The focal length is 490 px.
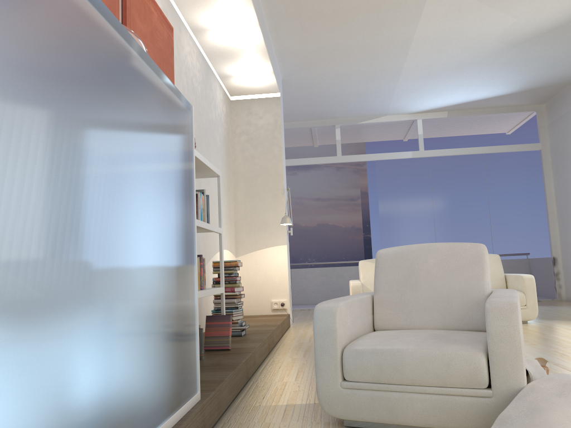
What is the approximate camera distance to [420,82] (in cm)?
777

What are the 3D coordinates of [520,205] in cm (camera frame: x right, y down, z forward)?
(428, -16, 900)

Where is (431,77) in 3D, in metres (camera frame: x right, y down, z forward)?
(2.24, -2.09, 7.58)

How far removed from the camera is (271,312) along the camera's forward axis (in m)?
6.64

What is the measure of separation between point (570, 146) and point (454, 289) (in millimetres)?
6945

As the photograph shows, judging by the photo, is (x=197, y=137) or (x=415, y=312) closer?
(x=415, y=312)

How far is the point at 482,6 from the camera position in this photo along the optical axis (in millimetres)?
5536

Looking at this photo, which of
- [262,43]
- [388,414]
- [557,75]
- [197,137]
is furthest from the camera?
[557,75]

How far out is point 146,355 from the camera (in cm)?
167

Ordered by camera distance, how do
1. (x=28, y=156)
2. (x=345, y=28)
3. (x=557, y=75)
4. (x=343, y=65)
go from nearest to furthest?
(x=28, y=156)
(x=345, y=28)
(x=343, y=65)
(x=557, y=75)

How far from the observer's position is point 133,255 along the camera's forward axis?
5.27ft

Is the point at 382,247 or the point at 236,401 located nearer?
the point at 236,401

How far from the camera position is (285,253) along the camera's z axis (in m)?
6.71

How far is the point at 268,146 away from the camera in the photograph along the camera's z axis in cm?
690

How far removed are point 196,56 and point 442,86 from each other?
4.44 metres

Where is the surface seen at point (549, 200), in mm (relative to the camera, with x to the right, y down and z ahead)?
(4771, -247, 8936)

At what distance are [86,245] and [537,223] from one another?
30.1 feet

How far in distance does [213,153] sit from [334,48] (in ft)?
7.13

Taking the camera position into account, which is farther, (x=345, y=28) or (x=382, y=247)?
(x=382, y=247)

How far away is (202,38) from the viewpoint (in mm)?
5263

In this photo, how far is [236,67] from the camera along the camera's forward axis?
604 cm

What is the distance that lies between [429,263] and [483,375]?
0.84 metres

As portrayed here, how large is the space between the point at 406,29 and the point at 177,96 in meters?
4.63
